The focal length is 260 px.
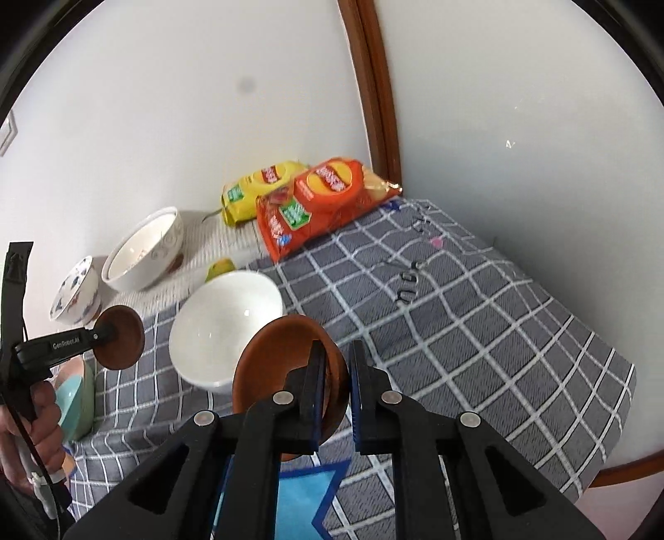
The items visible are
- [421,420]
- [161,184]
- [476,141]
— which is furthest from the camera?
[161,184]

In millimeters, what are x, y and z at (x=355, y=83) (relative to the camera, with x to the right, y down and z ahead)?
(40, -436, 432)

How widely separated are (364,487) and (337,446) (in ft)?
0.136

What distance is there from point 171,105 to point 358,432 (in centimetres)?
55.6

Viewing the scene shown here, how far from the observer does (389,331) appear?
22.4 centimetres

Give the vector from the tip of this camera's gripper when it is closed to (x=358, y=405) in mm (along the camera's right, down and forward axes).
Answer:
(6, 3, -53)

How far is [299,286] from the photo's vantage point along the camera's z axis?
11.69 inches

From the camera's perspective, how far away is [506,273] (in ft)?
0.807

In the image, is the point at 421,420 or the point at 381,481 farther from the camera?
the point at 381,481

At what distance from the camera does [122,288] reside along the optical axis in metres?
0.319

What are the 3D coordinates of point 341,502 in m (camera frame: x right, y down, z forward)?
(0.003, 0.167, 0.142)

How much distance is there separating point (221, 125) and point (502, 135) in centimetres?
48.7

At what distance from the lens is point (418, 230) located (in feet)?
1.075

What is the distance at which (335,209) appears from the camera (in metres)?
0.322

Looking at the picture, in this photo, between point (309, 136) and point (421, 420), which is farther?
point (309, 136)

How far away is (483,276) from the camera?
0.806 ft

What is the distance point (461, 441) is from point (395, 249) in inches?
10.37

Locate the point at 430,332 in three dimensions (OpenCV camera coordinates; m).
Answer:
(0.088, 0.046, 0.227)

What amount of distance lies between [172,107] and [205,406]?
0.502m

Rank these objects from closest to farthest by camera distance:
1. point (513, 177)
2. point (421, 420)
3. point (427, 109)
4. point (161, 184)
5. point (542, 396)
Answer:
point (421, 420)
point (542, 396)
point (513, 177)
point (427, 109)
point (161, 184)

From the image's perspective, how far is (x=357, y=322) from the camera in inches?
9.14

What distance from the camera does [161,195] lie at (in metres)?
0.419

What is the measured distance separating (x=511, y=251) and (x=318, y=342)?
386mm

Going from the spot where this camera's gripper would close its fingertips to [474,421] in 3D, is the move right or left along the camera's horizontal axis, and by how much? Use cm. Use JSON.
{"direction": "right", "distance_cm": 4.1}

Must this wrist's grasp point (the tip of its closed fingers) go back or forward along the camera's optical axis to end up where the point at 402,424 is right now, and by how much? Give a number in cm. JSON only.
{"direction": "back", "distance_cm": 6.5}

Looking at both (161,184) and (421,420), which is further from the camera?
(161,184)

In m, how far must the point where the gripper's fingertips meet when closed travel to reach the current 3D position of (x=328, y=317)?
0.130
